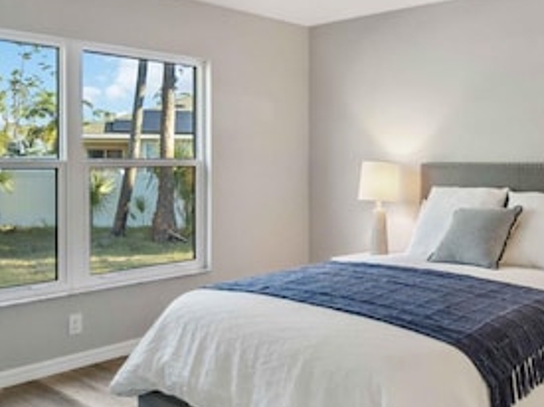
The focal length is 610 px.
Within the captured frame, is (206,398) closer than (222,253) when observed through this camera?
Yes

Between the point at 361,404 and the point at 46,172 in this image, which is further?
the point at 46,172

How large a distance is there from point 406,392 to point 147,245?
3078mm

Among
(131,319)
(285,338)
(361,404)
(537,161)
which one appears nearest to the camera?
(361,404)

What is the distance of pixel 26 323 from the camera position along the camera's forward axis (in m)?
4.13

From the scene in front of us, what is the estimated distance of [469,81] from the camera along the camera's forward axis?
4.19 metres

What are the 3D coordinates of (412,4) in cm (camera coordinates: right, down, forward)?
(108, -153, 448)

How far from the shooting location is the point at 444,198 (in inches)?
155

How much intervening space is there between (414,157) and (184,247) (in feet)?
6.20

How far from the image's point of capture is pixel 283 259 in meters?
5.38

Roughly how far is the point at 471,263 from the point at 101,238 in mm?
2509

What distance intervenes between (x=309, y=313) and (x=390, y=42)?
114 inches

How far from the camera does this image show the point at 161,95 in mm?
4705

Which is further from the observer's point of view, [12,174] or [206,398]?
[12,174]

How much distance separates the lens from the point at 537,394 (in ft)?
7.46

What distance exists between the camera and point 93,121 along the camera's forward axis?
172 inches

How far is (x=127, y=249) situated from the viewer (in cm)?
461

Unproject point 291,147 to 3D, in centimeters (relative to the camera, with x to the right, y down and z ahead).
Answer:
(20, -50, 537)

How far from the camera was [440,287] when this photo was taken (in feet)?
9.29

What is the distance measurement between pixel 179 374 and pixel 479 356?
1.30m

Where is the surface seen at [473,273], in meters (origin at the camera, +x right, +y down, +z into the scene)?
(1.10, 0.39, 3.16)

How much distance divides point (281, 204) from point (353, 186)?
2.08 ft

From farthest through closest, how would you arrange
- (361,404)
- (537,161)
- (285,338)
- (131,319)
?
(131,319)
(537,161)
(285,338)
(361,404)
